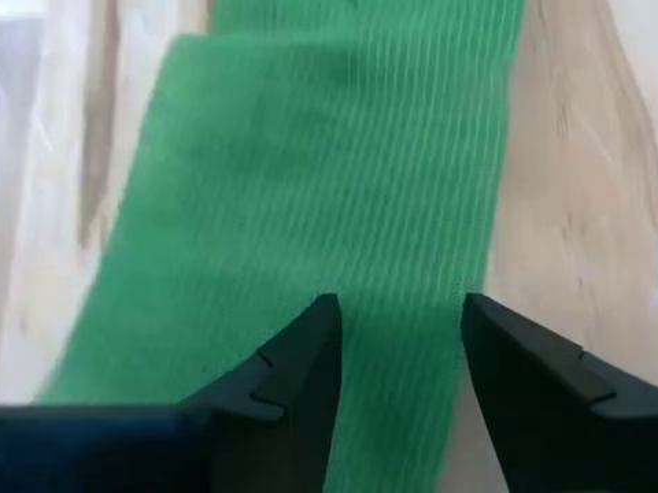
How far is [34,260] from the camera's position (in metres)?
0.13

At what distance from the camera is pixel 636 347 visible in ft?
0.35

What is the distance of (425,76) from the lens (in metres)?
0.13

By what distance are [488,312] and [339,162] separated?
6.0 cm

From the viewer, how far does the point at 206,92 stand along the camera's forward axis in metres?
0.14

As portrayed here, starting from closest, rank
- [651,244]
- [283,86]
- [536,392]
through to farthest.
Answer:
[536,392]
[651,244]
[283,86]

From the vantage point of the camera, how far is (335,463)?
0.11 meters

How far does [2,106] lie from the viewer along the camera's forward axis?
0.467 feet

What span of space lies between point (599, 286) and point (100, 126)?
0.15 meters

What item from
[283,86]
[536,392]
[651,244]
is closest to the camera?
[536,392]

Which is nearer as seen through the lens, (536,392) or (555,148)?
(536,392)

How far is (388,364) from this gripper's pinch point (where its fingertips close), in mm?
13

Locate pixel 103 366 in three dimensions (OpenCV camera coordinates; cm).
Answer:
(-5.8, 3.1, 11.9)

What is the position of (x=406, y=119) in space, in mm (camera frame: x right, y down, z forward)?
(23, -37, 129)

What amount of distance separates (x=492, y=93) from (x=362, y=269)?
0.07 metres

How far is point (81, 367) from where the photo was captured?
11.9 centimetres

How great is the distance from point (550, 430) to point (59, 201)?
0.14 metres

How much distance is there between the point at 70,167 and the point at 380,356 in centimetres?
10.4

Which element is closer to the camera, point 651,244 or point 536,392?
point 536,392

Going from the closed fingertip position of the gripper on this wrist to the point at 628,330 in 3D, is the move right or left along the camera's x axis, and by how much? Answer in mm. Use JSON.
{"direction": "right", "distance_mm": 57}

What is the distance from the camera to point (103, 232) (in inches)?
5.05

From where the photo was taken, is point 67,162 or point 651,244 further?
point 67,162

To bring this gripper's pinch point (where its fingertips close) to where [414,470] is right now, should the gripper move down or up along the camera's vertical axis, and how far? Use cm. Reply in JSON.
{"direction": "down", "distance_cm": 3.5}

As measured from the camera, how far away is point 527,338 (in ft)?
0.26

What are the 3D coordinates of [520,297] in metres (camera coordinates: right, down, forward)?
(0.050, 0.013, 0.113)

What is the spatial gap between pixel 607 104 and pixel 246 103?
4.21 inches

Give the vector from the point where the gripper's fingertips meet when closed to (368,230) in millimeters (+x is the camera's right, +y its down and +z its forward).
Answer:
(-8, -22, 12)
